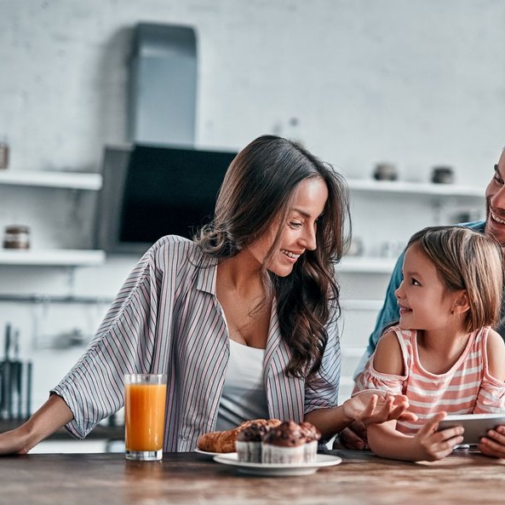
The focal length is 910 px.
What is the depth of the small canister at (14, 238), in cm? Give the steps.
Edges: (2, 237), (30, 237)
Real size ~ 13.6 cm
Size in the image = 30 - 2 = 28 px
Depth = focal length * real size / size in the image = 910 * 13.6 / 28 = 442.0 cm
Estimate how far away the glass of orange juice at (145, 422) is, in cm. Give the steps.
Edges: (145, 373), (144, 461)
Real size ~ 16.2 cm
Size in the image = sqrt((145 - 144)**2 + (461 - 373)**2) = 88 px
Depth = focal length * real size / size in the image = 910 * 16.2 / 88 = 167.5 cm
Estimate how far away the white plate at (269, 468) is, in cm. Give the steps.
Edges: (213, 460), (342, 460)
Real size ~ 21.6 cm
Size in the image = 342 - 213 = 129 px
Depth = focal length * real size / size in the image = 910 * 21.6 / 129 = 152.4 cm
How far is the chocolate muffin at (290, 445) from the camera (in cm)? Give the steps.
Edges: (261, 442), (318, 441)
Real size ~ 9.4 cm
Size in the image = sqrt((318 - 261)**2 + (442 - 441)**2) = 57 px
Depth = focal length * real size / size in the image = 910 * 9.4 / 57 = 150.1 cm
